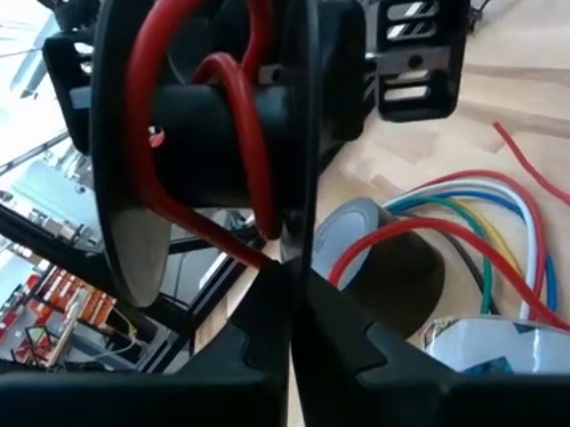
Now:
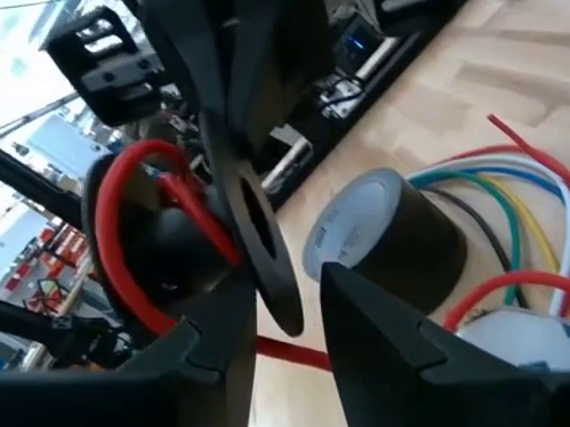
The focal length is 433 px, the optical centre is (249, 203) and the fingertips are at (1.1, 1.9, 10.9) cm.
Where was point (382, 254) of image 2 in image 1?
[367, 278]
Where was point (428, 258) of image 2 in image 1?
[409, 279]
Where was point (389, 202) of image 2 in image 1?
[369, 230]
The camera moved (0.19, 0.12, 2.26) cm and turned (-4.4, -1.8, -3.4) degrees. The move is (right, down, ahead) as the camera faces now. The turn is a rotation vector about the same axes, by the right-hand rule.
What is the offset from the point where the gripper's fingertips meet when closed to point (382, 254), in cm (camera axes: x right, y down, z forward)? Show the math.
In image 1: (367, 278)
Lens distortion: small
Without the rotation = (367, 278) rotated by (4.4, 1.8, 3.4) degrees = (377, 252)
Parallax in x = 377 - 382 = -5 px, too small to triangulate
Estimated depth ~ 29.2 cm
Right of the camera = (x - centre x) * depth / focal length = (382 - 249) * 29.2 / 433 = 9.0 cm
Down from the camera = (y - centre y) * depth / focal length = (254 - 203) * 29.2 / 433 = 3.4 cm
From the fingertips = (right, down, depth) - fingertips = (9.0, 3.4, 29.2) - (1.1, 1.9, 10.9) = (7.9, 1.5, 18.3) cm
Between the fingers? no
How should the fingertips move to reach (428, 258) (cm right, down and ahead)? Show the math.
In image 1: (409, 279)
Lens distortion: small
Without the rotation = (409, 279) rotated by (4.4, 1.8, 3.4) degrees = (419, 256)
Parallax in x = 419 - 428 = -9 px, too small to triangulate
Estimated depth ~ 30.2 cm
Right of the camera = (x - centre x) * depth / focal length = (428 - 249) * 30.2 / 433 = 12.5 cm
Down from the camera = (y - centre y) * depth / focal length = (258 - 203) * 30.2 / 433 = 3.8 cm
From the fingertips = (right, down, depth) - fingertips = (12.5, 3.8, 30.2) - (1.1, 1.9, 10.9) = (11.4, 1.9, 19.3) cm
Between the fingers? no
